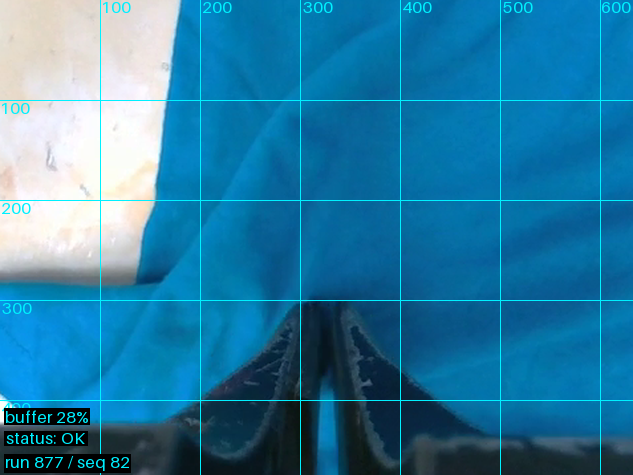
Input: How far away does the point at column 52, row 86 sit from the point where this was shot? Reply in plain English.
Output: The z-distance from the camera to the point at column 52, row 86 is 14.8 cm.
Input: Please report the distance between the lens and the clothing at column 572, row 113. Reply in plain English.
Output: Relative to the camera, the clothing at column 572, row 113 sits at a depth of 12.9 cm.
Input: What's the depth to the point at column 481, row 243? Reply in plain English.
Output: The estimated depth of the point at column 481, row 243 from the camera is 13.9 cm.
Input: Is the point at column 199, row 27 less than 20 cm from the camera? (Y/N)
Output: Y
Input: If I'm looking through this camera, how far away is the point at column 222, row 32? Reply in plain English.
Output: Along the camera's viewing axis, the point at column 222, row 32 is 13.6 cm out.
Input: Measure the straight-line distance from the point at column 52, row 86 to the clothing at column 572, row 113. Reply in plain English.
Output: The clothing at column 572, row 113 lies at a distance from the point at column 52, row 86 of about 12.8 cm.
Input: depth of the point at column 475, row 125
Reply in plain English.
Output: The distance from the camera to the point at column 475, row 125 is 13.3 cm.
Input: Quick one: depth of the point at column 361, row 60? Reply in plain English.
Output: By my estimate, the point at column 361, row 60 is 13.1 cm from the camera.
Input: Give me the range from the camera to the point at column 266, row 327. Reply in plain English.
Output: From the viewpoint of this photo, the point at column 266, row 327 is 15.0 cm away.
